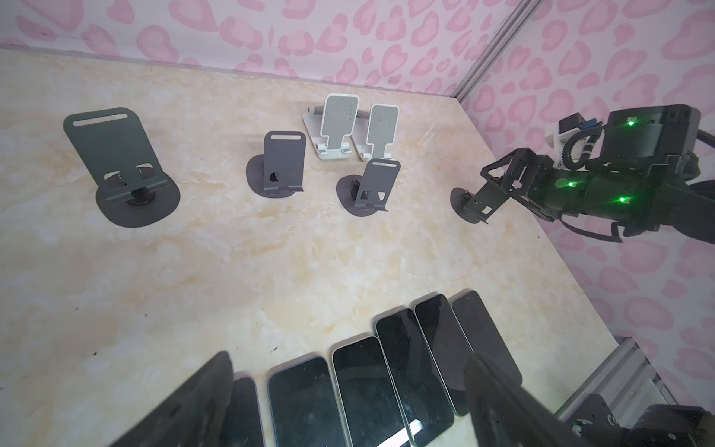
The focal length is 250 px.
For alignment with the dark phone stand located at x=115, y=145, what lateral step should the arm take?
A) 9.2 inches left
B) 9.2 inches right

A)

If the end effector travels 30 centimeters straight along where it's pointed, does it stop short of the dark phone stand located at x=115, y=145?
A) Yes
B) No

B)

